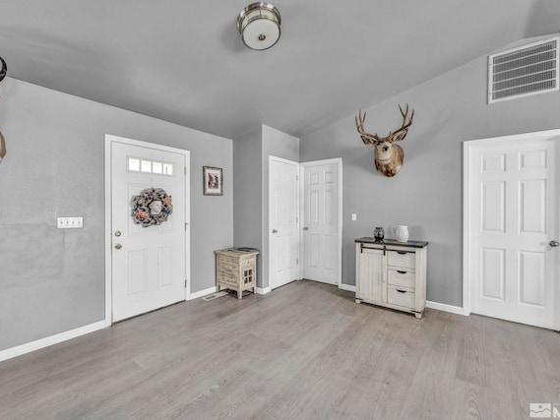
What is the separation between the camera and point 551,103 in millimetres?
2877

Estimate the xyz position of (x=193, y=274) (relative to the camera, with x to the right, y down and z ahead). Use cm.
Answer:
(-124, 93, 383)

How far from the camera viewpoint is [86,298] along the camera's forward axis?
2780 millimetres

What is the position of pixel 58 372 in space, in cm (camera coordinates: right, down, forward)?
(-180, 132, 215)

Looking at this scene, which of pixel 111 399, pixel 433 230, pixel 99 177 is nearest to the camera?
pixel 111 399

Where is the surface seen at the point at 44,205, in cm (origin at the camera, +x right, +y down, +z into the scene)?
(-223, -5, 251)

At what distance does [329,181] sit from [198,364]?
3227mm

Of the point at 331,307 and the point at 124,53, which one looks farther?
the point at 331,307

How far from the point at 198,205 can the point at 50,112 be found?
190 cm

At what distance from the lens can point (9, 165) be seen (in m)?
2.31

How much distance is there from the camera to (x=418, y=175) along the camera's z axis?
3.63 metres

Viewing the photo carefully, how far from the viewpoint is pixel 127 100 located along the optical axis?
114 inches

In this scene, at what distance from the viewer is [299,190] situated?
4.79 metres

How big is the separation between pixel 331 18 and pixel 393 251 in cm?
262

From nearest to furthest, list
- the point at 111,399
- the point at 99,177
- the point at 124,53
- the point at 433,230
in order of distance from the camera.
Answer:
1. the point at 111,399
2. the point at 124,53
3. the point at 99,177
4. the point at 433,230

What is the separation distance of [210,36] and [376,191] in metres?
2.88

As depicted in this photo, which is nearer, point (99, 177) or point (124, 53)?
point (124, 53)

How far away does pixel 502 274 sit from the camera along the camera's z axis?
3198mm

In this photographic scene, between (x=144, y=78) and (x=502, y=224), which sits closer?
(x=144, y=78)

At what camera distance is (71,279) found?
2.68 meters

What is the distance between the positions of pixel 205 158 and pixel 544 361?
4276 mm

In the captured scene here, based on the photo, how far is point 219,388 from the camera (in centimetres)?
199

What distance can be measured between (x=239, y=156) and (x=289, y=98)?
1269 mm
